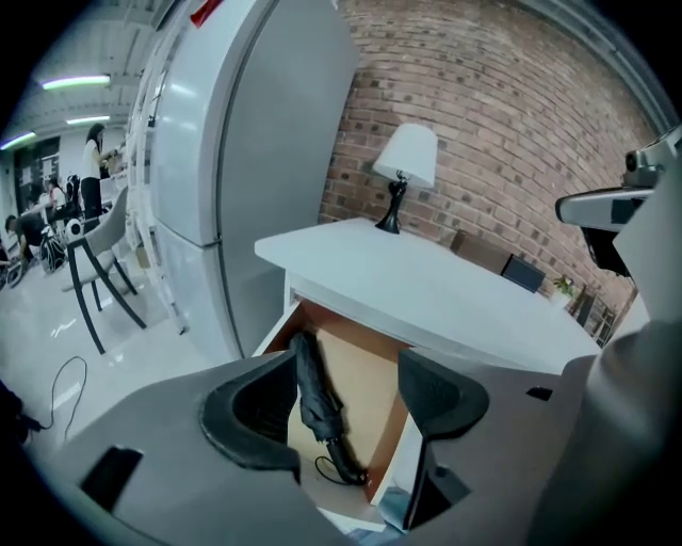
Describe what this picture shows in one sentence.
A wide-angle view past a gripper's black-tipped jaws shows an open drawer with a folded umbrella in it, under a white top with a lamp, next to a fridge and a brick wall, with people in the background.
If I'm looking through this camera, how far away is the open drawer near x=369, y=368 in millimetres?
The open drawer near x=369, y=368 appears at a camera distance of 341 millimeters.
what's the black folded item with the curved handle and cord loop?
It's a folded umbrella.
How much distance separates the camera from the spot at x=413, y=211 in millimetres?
The distance from the camera to the spot at x=413, y=211 is 637 millimeters.
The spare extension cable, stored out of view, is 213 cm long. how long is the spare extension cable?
The spare extension cable is 213 cm long.
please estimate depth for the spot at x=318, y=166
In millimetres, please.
The range from the camera to the spot at x=318, y=166 is 559 millimeters.
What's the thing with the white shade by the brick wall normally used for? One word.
Lighting
